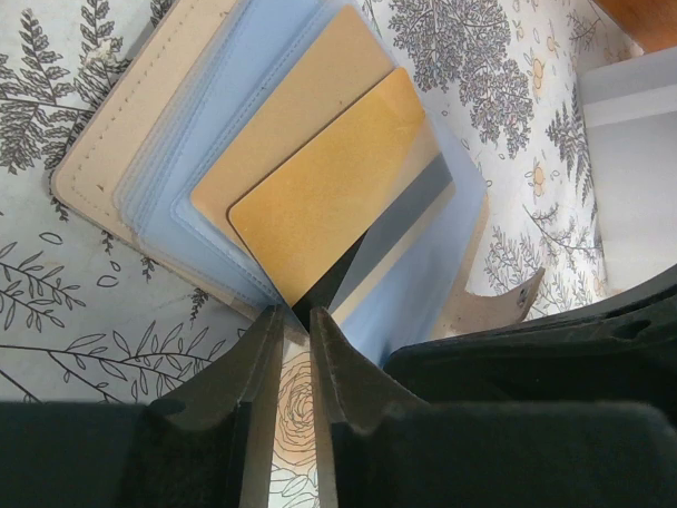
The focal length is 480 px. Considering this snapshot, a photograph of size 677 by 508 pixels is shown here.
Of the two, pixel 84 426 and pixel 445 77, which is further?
pixel 445 77

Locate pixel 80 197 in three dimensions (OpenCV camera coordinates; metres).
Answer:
(-0.062, -0.013, 0.110)

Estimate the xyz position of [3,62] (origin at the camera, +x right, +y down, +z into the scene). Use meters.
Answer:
(-0.075, -0.043, 0.101)

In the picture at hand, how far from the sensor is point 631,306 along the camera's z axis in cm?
14.4

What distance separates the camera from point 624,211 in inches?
12.62

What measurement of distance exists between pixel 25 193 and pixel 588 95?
1.042ft

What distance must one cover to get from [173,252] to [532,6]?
25.0cm

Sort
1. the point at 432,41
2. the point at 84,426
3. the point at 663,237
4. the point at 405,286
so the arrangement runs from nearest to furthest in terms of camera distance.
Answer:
the point at 84,426 → the point at 405,286 → the point at 432,41 → the point at 663,237

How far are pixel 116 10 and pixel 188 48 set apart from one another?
0.020m

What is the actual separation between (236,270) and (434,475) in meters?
0.113

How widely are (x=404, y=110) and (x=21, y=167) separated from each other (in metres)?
0.125

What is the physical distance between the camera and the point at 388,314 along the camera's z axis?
18.1 cm

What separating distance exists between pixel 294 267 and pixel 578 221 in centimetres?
23.5

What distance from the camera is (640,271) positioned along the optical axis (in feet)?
1.066

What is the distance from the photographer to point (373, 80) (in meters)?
0.170

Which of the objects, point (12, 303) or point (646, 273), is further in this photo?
point (646, 273)

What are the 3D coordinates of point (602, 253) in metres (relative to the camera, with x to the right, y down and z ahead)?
(0.180, 0.000, 0.340)

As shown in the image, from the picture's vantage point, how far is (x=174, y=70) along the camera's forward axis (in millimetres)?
125

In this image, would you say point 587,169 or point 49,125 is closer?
point 49,125

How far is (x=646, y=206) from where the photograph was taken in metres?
0.310

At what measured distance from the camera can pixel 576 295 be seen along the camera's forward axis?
31.1 centimetres

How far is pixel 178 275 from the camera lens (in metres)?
0.130

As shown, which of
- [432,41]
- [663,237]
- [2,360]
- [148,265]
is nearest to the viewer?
[2,360]
